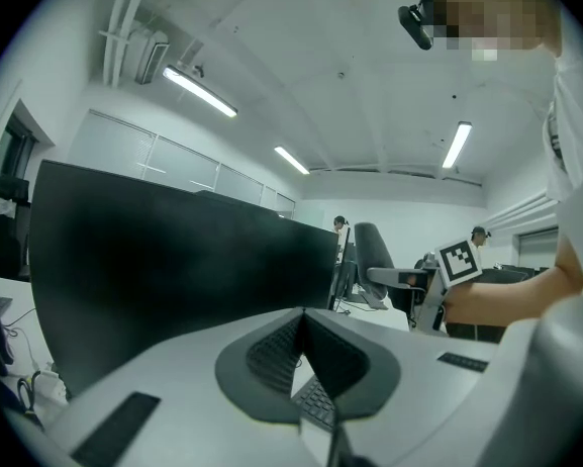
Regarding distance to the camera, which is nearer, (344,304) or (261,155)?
(344,304)

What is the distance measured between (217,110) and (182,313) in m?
3.493

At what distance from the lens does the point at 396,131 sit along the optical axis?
2.293 m

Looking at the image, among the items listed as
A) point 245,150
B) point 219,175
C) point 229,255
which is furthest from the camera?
point 245,150

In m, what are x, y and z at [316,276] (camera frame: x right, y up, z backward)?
(0.058, -0.099, -0.341)

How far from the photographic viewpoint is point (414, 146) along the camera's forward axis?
244.7 centimetres

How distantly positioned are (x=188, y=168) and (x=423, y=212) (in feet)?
16.950

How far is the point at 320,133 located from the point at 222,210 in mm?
3747

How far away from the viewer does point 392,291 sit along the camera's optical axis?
257mm

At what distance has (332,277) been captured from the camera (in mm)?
391

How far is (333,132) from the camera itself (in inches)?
117.13

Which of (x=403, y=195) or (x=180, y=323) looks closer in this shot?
(x=180, y=323)

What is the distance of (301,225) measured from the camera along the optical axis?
297 millimetres

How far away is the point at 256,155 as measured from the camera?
10.682ft

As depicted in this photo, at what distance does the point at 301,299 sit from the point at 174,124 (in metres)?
3.068

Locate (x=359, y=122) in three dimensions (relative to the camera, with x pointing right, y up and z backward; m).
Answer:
(1.322, 2.223, -2.488)

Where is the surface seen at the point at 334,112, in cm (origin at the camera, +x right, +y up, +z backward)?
(79.9, 231.4, -239.8)

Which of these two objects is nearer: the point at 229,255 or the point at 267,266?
the point at 229,255

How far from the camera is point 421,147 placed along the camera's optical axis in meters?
2.379

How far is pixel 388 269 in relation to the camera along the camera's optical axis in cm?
23.5

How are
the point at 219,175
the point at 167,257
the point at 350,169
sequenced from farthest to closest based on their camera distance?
the point at 350,169, the point at 219,175, the point at 167,257

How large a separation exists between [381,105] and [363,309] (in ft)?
9.849

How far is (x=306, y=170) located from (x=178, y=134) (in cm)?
271.1
